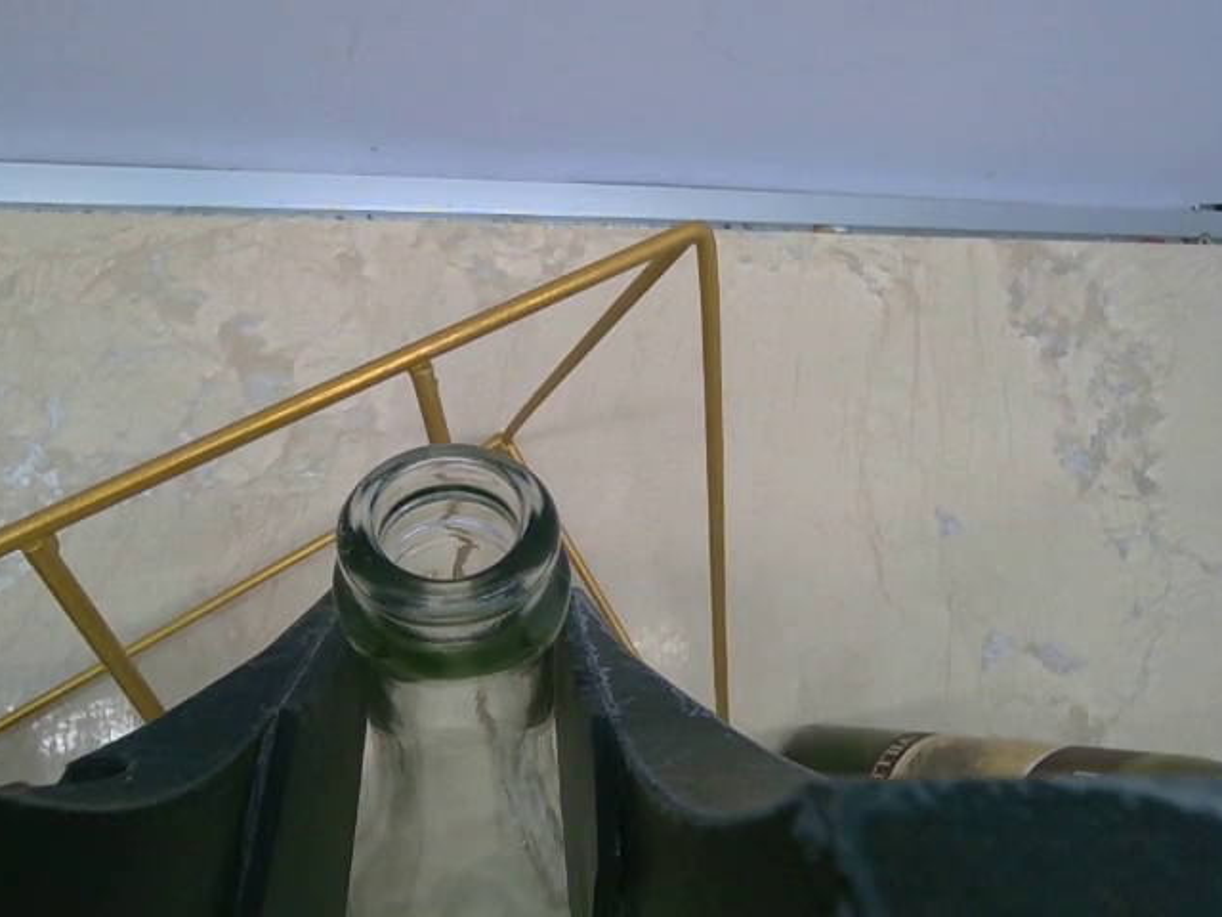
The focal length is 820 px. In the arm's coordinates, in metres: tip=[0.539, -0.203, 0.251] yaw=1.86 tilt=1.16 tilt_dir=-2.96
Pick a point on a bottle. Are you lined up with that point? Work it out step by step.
Bottle: pixel (501, 591)
Spot straight below the gripper: (461, 600)
Error right in the picture ≈ -0.006 m, ignoring height (the point only appears right of the landing spot because of the viewpoint)
Error up in the picture ≈ -0.007 m
Picture right, in the arm's axes = (cos(yaw), sin(yaw)) = (cos(1.86), sin(1.86)) = (-0.285, 0.958)
Picture up, in the arm's axes = (-sin(yaw), cos(yaw)) = (-0.958, -0.285)
Move = error right × picture right + error up × picture up = -0.006 × (-0.285, 0.958) + (-0.007) × (-0.958, -0.285) = (0.008, -0.004) m
New position = tip + move = (0.539, -0.203) + (0.008, -0.004) = (0.547, -0.207) m
Length of the move = √(0.008² + (-0.004)²) = 0.009 m
Lined up (within 0.02 m)? 0.009 < 0.02, so yes
